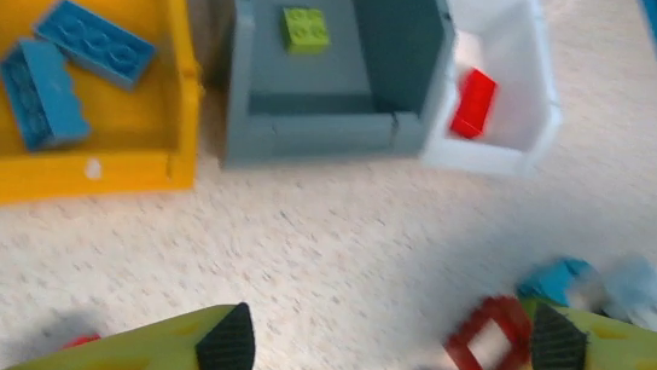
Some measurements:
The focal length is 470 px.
Q: how much distance between gripper fingers and the grey bin seen at 399,13
A: About 0.318 m.
Q: How far sideways must you move the gripper to be aligned with the yellow-orange bin seen at 110,172?
A: Best guess: 0.165 m to the left.
Q: The white bin seen at 532,86: left or right of the hand?
A: Right.
Q: distance gripper fingertips→the red brick seen at 474,102?
A: The fingertips are 0.370 m from the red brick seen at 474,102.
Q: how far forward along the gripper's pointing direction is the yellow-orange bin seen at 110,172 relative to the finger tips
A: That'd be 0.168 m.
Q: if the hand moves 0.1 m straight ahead, does it still fall short of the white bin seen at 532,86
(yes/no)
A: Yes.
